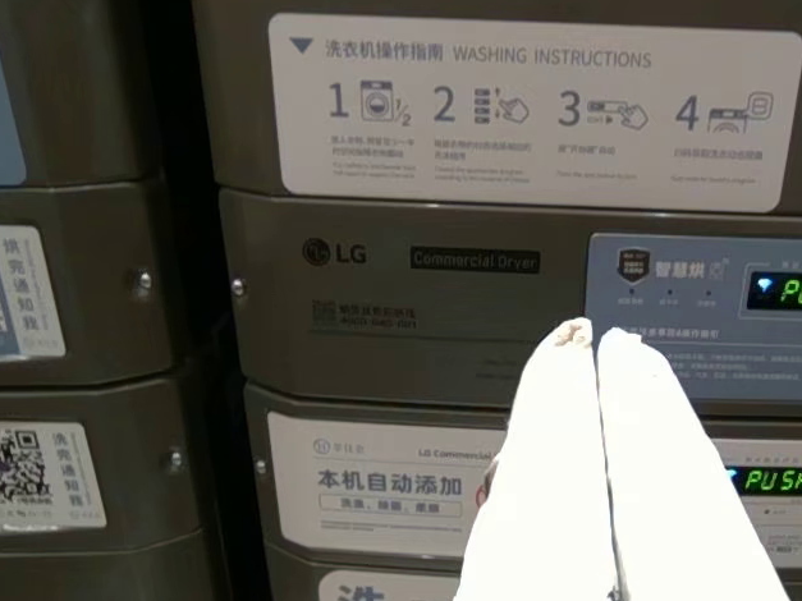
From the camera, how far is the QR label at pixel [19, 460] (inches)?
22.6
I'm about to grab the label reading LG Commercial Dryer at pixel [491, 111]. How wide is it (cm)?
9.4
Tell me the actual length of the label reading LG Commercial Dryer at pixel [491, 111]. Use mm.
285
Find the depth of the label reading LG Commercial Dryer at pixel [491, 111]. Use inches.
18.1
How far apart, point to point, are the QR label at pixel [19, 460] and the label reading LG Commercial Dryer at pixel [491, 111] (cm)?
40.1
